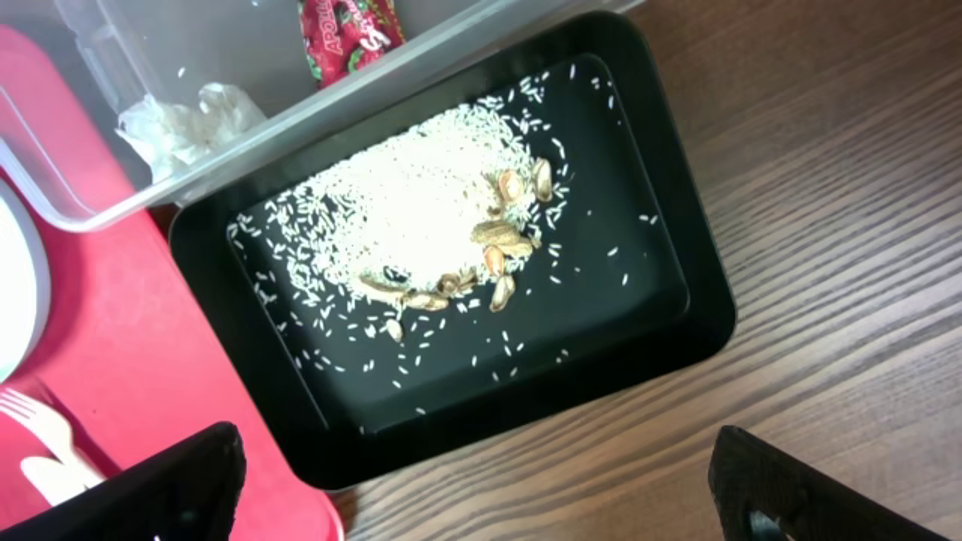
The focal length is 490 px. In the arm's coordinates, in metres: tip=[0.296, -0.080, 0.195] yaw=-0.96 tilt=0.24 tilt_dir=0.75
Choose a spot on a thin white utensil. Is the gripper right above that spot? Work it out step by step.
Thin white utensil: at (27, 411)
Where the gripper would land: (488, 264)
Offset right in the picture: about -0.318 m
Offset up in the picture: about -0.111 m
Picture right, in the arm's axes = (cos(yaw), sin(yaw)) = (cos(-0.96), sin(-0.96)) = (0.574, -0.819)
Picture up, in the arm's axes = (-sin(yaw), cos(yaw)) = (0.819, 0.574)
Move = offset right * picture right + offset up * picture up = -0.318 * (0.574, -0.819) + (-0.111) * (0.819, 0.574) = (-0.273, 0.197) m
Goal = tip + move = (0.296, -0.080) + (-0.273, 0.197) = (0.023, 0.117) m
Length of the move = sqrt((-0.273)^2 + 0.197^2) = 0.337 m
Lined up (within 0.02 m)? 0.337 >= 0.02, so no
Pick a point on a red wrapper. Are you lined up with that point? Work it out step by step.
Red wrapper: at (352, 32)
Where the gripper would land: (488, 264)
Offset right in the picture: about -0.075 m
Offset up in the picture: about 0.127 m
Picture right, in the arm's axes = (cos(yaw), sin(yaw)) = (cos(-0.96), sin(-0.96)) = (0.574, -0.819)
Picture up, in the arm's axes = (-sin(yaw), cos(yaw)) = (0.819, 0.574)
Move = offset right * picture right + offset up * picture up = -0.075 * (0.574, -0.819) + 0.127 * (0.819, 0.574) = (0.061, 0.134) m
Goal = tip + move = (0.296, -0.080) + (0.061, 0.134) = (0.357, 0.054) m
Length of the move = sqrt(0.061^2 + 0.134^2) = 0.147 m
Lined up (within 0.02 m)? 0.147 >= 0.02, so no
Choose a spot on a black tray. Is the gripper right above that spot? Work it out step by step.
Black tray: at (636, 329)
Where the gripper would land: (488, 264)
Offset right in the picture: about 0.090 m
Offset up in the picture: about -0.040 m
Picture right, in the arm's axes = (cos(yaw), sin(yaw)) = (cos(-0.96), sin(-0.96)) = (0.574, -0.819)
Picture up, in the arm's axes = (-sin(yaw), cos(yaw)) = (0.819, 0.574)
Move = offset right * picture right + offset up * picture up = 0.090 * (0.574, -0.819) + (-0.040) * (0.819, 0.574) = (0.019, -0.097) m
Goal = tip + move = (0.296, -0.080) + (0.019, -0.097) = (0.315, -0.177) m
Length of the move = sqrt(0.019^2 + (-0.097)^2) = 0.099 m
Lined up (within 0.02 m)? 0.099 >= 0.02, so no
